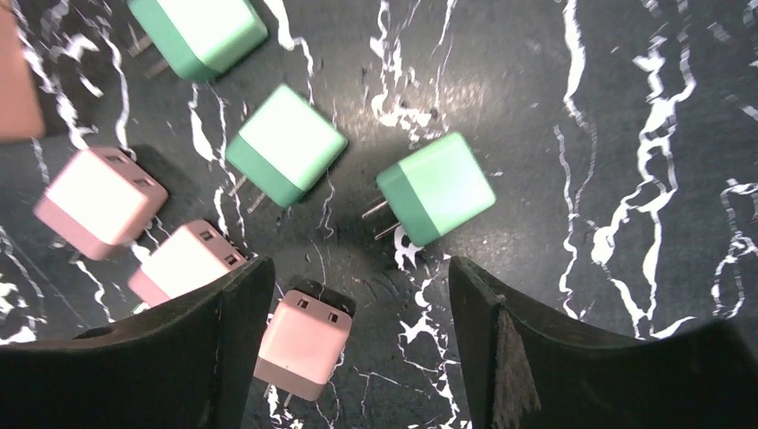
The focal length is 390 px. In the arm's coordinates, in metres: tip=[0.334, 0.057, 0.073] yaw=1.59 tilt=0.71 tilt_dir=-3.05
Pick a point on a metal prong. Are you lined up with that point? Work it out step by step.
Metal prong: pixel (383, 234)
Going straight down, the gripper lands at: (371, 230)
Offset right in the image ~ 0.006 m
Offset up in the image ~ -0.002 m
Image right, in the arm's axes = (cos(yaw), sin(yaw)) = (cos(1.59), sin(1.59)) = (-0.019, 1.000)
Image up, in the arm's axes = (-sin(yaw), cos(yaw)) = (-1.000, -0.019)
Move = offset right * image right + offset up * image up = 0.006 * (-0.019, 1.000) + (-0.002) * (-1.000, -0.019) = (0.002, 0.006) m
Target = tip + move = (0.334, 0.057) + (0.002, 0.006) = (0.336, 0.063) m
Distance to move = sqrt(0.002**2 + 0.006**2) = 0.006 m
Lined up (within 0.02 m)? 0.006 < 0.02, so yes
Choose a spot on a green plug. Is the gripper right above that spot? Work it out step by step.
Green plug: pixel (204, 33)
Going straight down, the gripper lands at: (371, 230)
Offset right in the image ~ -0.072 m
Offset up in the image ~ 0.095 m
Image right, in the arm's axes = (cos(yaw), sin(yaw)) = (cos(1.59), sin(1.59)) = (-0.019, 1.000)
Image up, in the arm's axes = (-sin(yaw), cos(yaw)) = (-1.000, -0.019)
Move = offset right * image right + offset up * image up = -0.072 * (-0.019, 1.000) + 0.095 * (-1.000, -0.019) = (-0.094, -0.074) m
Target = tip + move = (0.334, 0.057) + (-0.094, -0.074) = (0.240, -0.017) m
Distance to move = sqrt((-0.094)**2 + (-0.074)**2) = 0.120 m
Lined up (within 0.02 m)? 0.120 >= 0.02, so no
